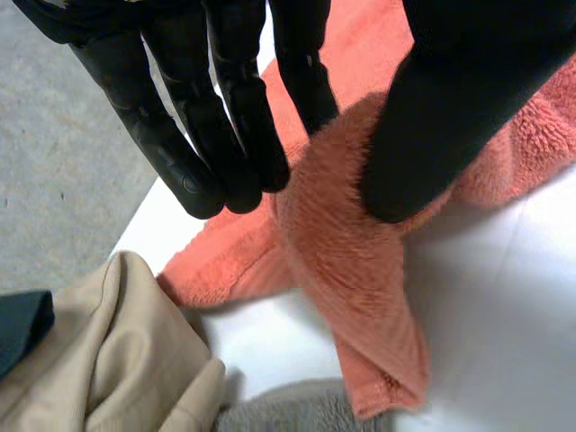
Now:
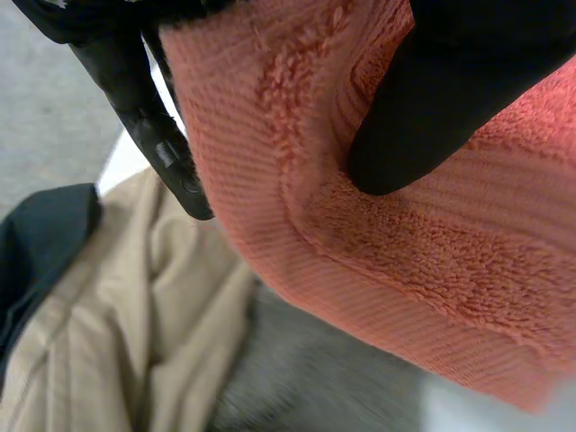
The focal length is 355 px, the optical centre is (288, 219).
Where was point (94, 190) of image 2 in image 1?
[48, 297]
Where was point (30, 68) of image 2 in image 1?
[53, 158]
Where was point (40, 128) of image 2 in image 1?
[54, 211]
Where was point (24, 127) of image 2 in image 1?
[39, 211]
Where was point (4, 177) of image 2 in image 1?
[12, 259]
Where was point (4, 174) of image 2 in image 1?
[13, 255]
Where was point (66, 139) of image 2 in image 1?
[77, 222]
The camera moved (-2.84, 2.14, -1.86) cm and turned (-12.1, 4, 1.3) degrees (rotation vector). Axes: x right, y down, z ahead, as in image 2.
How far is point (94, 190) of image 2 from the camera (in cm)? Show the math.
In image 1: (48, 297)
Lens distortion: small
Corrected for the turn = (48, 297) rotated by (12.1, -4, -1.3) degrees = (18, 229)
Parallax in x = 18 - 94 = -76 px
Pixels from centre = 18 - 288 = -270 px
Depth = (focal length * move right - pixels from centre * move ahead) / parallax = (355 * (-2.84) - (-270) * (-1.86)) / (-76) = (-1008.2 - 502.2) / (-76) = -1510.4 / (-76) = 19.9 cm
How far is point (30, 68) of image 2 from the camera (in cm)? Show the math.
In image 1: (53, 158)
Lens distortion: small
Corrected for the turn = (53, 158) rotated by (12.1, -4, -1.3) degrees = (-3, 77)
Parallax in x = -3 - 30 = -33 px
Pixels from centre = -3 - 288 = -291 px
Depth = (focal length * move right - pixels from centre * move ahead) / parallax = (355 * (-2.84) - (-291) * (-1.86)) / (-33) = (-1008.2 - 541.26) / (-33) = -1549.46 / (-33) = 47.0 cm
